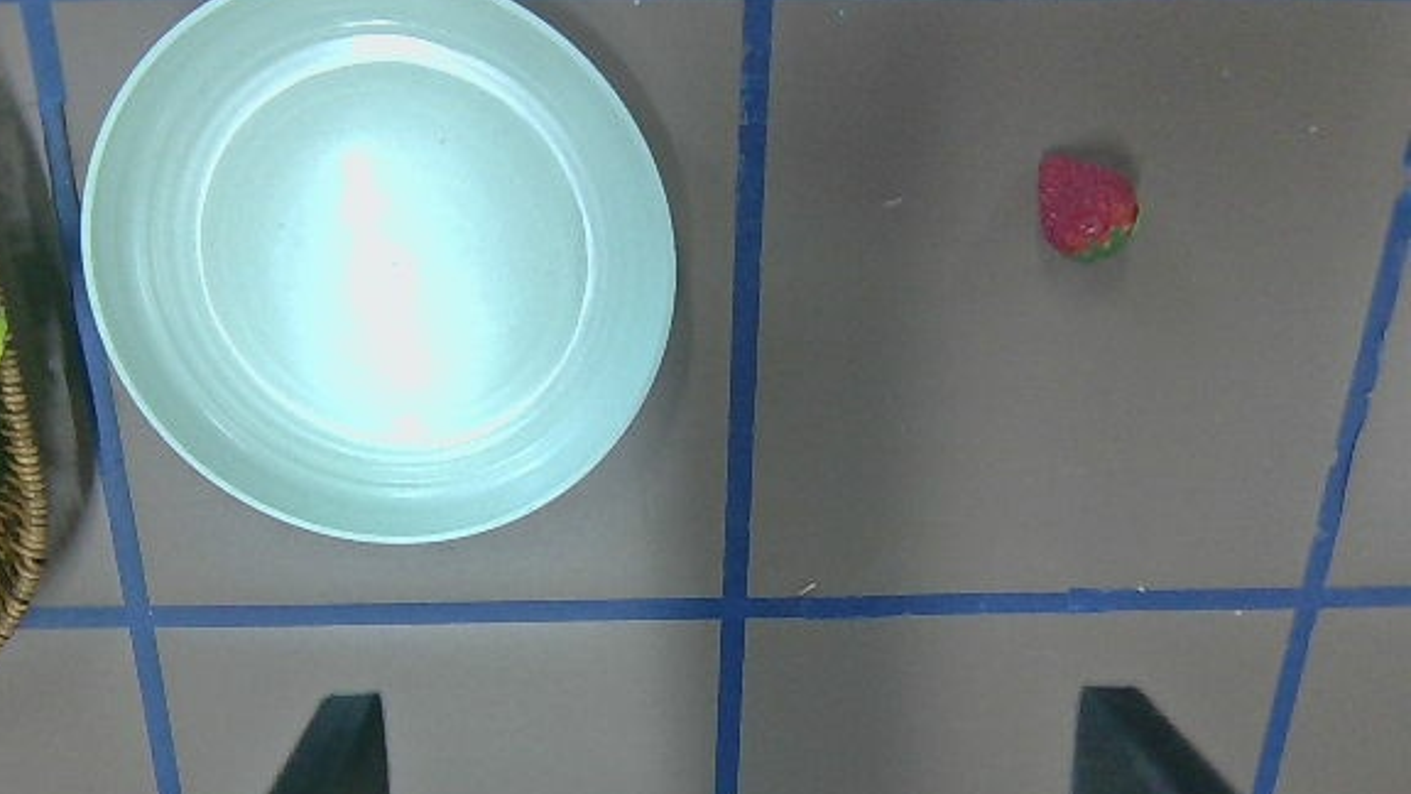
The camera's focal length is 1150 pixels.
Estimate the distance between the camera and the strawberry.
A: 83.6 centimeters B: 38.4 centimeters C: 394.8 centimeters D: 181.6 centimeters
B
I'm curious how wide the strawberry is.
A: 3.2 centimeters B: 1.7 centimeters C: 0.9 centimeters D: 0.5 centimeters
A
